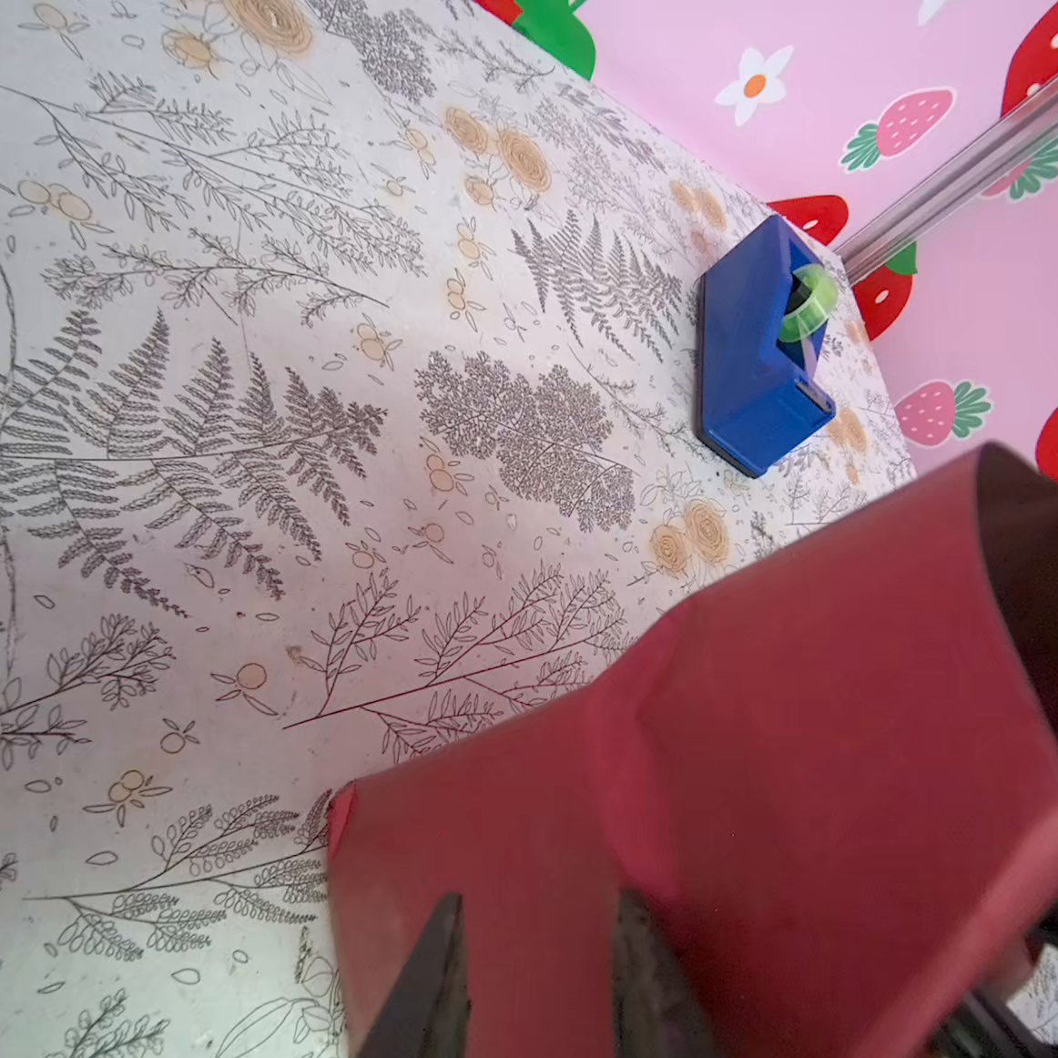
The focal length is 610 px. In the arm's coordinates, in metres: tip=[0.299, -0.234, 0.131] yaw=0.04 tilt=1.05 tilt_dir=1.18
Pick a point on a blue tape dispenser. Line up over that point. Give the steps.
Blue tape dispenser: at (771, 293)
Where the gripper would land: (296, 910)
Offset right in the image: about 0.224 m
Offset up in the image: about 0.321 m
Image right, in the arm's axes = (cos(yaw), sin(yaw)) = (cos(0.04), sin(0.04)) = (0.999, 0.040)
Image up, in the arm's axes = (-sin(yaw), cos(yaw)) = (-0.040, 0.999)
Move = offset right * image right + offset up * image up = 0.224 * (0.999, 0.040) + 0.321 * (-0.040, 0.999) = (0.211, 0.330) m
New position = tip + move = (0.299, -0.234) + (0.211, 0.330) = (0.510, 0.096) m
Distance to move = sqrt(0.211^2 + 0.330^2) = 0.392 m
Lined up to begin with (within 0.02 m)? 0.392 >= 0.02, so no
